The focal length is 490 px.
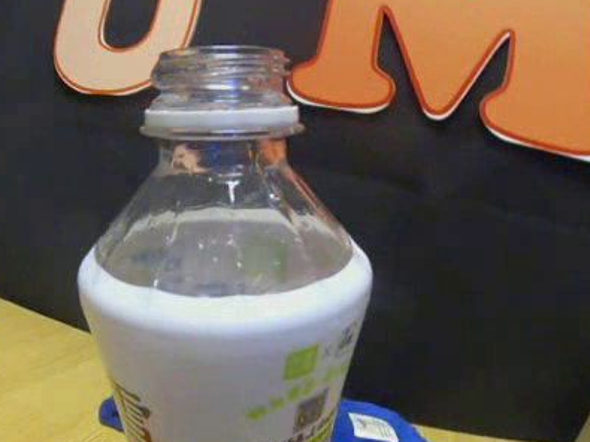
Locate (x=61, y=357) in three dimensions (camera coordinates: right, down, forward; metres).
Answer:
(-0.215, 0.145, 0.388)

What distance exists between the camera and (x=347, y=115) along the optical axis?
388 mm

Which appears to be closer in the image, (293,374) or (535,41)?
(293,374)

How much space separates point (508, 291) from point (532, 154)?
0.13 meters

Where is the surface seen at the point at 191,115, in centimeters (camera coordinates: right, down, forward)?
(-1.7, -2.0, 7.7)

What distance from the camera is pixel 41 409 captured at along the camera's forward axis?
290 mm

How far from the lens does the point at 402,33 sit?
375 millimetres

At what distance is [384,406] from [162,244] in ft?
1.26

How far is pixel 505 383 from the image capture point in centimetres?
36.7

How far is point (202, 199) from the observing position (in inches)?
3.19

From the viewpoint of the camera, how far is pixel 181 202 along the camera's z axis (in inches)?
3.20

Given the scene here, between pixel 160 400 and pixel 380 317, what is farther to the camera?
pixel 380 317

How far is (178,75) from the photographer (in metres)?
0.08

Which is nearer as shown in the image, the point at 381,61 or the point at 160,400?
the point at 160,400

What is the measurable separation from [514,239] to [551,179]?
2.49 inches

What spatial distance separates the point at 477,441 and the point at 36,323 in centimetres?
47.3

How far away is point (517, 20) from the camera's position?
0.35 meters
